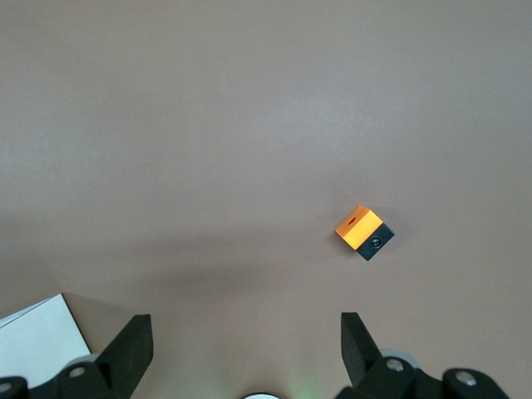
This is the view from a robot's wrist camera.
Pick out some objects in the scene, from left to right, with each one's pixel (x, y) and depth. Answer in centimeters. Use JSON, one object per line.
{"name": "white box", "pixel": [37, 341], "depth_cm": 56.9}
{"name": "orange and black block", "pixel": [363, 230], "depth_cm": 57.0}

